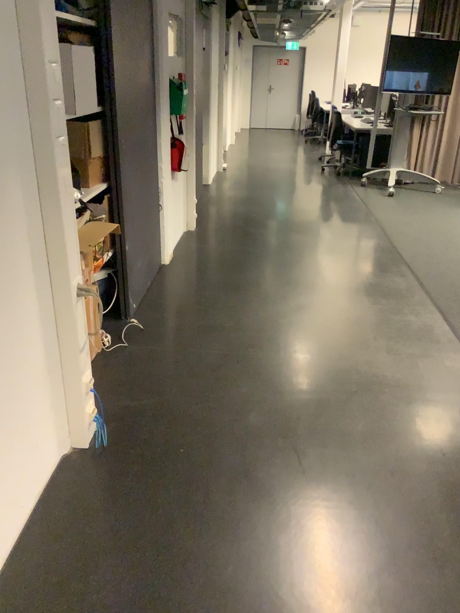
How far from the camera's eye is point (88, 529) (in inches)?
68.8

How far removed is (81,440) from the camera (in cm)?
210

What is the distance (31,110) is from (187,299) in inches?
82.1

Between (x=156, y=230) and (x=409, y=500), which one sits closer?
(x=409, y=500)

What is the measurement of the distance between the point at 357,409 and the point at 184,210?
3.03 metres

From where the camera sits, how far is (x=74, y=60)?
7.29 ft

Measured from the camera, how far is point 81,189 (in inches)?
103

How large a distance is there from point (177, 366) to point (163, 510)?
0.98 meters

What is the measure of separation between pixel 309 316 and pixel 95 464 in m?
1.77

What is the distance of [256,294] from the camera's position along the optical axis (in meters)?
3.65

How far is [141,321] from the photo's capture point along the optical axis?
3.20 metres

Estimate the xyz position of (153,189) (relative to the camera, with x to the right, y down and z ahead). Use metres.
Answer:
(-0.49, -0.71, 3.27)

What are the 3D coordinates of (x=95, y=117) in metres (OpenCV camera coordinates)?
(-0.63, -0.86, 2.41)

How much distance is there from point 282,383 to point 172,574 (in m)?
1.19

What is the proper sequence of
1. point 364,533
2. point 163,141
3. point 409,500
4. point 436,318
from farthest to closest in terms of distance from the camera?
point 163,141 > point 436,318 > point 409,500 > point 364,533

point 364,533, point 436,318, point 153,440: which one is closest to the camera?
point 364,533

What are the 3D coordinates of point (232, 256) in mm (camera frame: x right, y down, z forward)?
(29, -375, 4383)

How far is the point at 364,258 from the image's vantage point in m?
4.42

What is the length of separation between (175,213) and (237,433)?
2.53 metres

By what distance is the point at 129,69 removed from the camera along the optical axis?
9.12 feet

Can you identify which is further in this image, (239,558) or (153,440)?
(153,440)

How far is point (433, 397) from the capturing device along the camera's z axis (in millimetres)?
2516

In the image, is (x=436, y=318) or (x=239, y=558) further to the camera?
(x=436, y=318)
